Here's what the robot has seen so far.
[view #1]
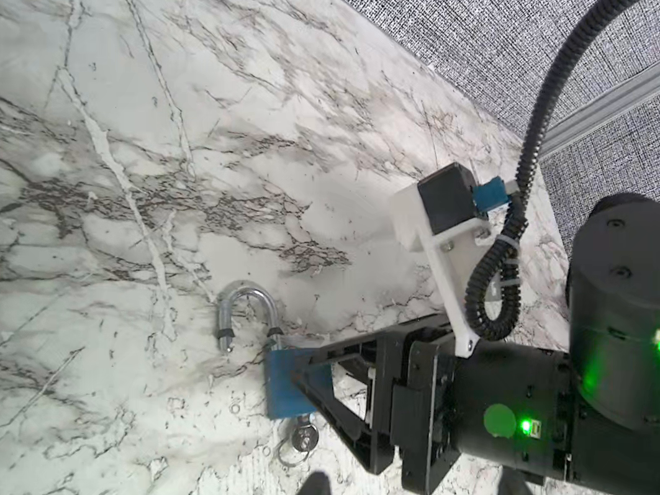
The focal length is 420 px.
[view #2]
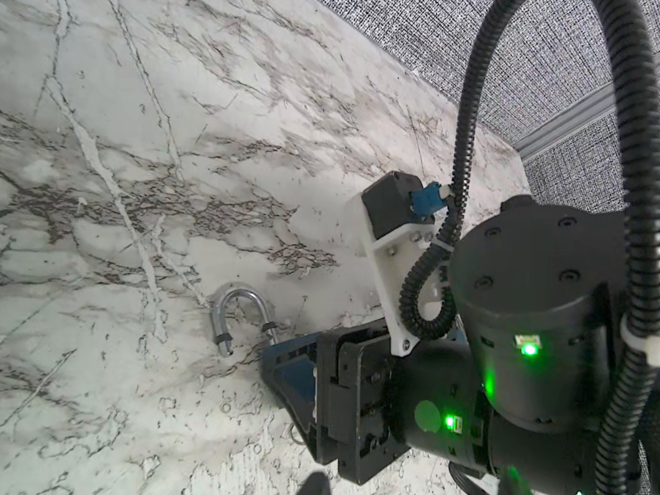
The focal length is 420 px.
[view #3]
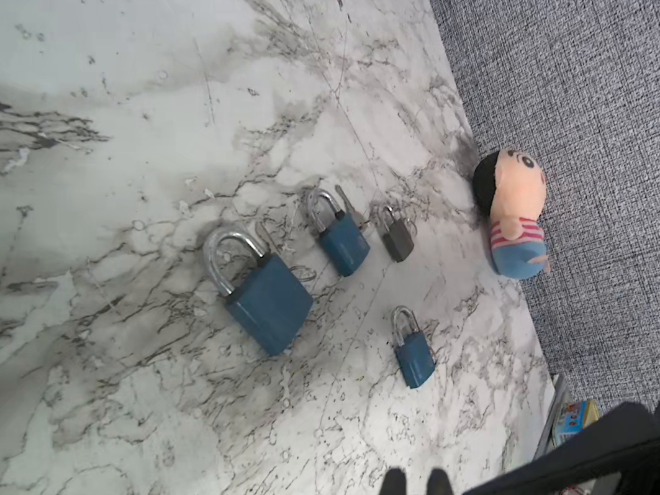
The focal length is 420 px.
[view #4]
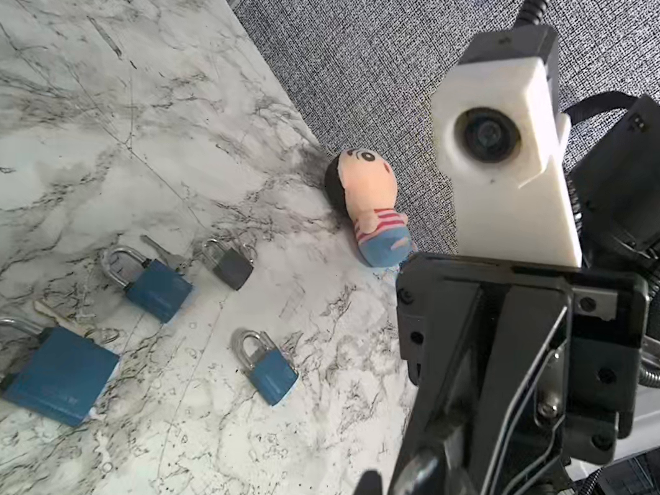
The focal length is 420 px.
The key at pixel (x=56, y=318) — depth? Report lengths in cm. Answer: 30.2 centimetres
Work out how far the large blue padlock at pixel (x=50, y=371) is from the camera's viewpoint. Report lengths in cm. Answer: 26.9 centimetres
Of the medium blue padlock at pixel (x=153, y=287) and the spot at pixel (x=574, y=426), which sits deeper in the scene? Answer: the medium blue padlock at pixel (x=153, y=287)
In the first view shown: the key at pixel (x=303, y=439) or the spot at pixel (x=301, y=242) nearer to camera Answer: the key at pixel (x=303, y=439)
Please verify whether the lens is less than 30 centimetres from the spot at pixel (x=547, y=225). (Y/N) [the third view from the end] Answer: Y
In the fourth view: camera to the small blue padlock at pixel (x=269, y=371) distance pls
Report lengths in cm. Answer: 37.4 centimetres
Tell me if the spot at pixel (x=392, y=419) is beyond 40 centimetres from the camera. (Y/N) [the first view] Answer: N
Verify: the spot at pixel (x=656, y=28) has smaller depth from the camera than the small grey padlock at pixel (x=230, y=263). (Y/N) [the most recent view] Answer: N
